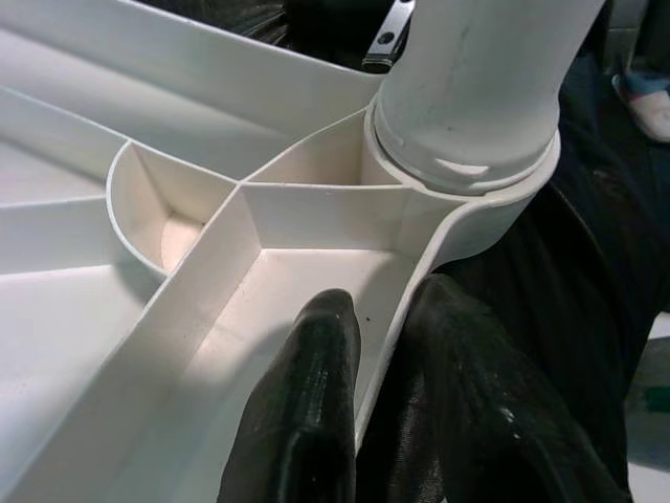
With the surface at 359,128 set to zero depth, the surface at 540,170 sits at -2.4 cm.
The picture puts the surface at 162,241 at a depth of 14.1 cm.
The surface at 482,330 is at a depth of 7.2 cm.
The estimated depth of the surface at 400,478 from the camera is 9.3 cm.
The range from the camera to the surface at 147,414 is 10.8 cm.
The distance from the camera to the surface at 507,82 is 8.7 cm.
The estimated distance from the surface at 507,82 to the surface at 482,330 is 5.1 cm.
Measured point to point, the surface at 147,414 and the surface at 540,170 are 11.8 cm apart.
